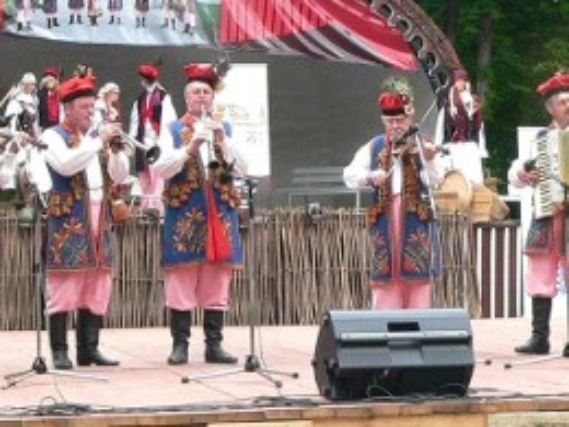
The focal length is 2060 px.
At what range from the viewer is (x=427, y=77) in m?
18.6

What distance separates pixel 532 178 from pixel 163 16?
9008 millimetres

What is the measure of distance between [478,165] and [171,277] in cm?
843

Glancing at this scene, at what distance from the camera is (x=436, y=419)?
771 cm

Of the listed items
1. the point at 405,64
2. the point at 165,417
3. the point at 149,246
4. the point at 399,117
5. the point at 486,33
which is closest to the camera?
the point at 165,417

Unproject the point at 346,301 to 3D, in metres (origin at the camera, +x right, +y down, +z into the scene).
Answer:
(0.44, 0.62, 14.66)

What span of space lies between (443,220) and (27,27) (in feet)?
16.4

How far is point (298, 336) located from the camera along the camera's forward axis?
12993 mm

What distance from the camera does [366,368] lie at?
7753 mm

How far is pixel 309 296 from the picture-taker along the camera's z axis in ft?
48.0

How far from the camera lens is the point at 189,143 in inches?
375

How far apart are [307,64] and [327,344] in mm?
14360

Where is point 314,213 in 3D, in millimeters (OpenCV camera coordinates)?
(207, 0, 14428)

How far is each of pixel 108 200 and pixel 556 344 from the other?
3013mm

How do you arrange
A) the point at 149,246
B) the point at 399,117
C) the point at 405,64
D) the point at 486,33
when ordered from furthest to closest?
the point at 486,33 > the point at 405,64 > the point at 149,246 > the point at 399,117

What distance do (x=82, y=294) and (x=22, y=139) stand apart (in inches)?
44.2

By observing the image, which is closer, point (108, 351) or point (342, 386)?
point (342, 386)

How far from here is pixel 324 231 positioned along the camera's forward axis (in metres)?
14.6

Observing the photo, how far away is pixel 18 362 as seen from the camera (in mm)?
10624

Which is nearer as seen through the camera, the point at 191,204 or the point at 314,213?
the point at 191,204

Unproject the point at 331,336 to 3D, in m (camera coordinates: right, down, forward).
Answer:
(0.18, 0.47, 7.85)

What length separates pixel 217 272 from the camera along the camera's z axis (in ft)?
33.1

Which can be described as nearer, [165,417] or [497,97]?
[165,417]
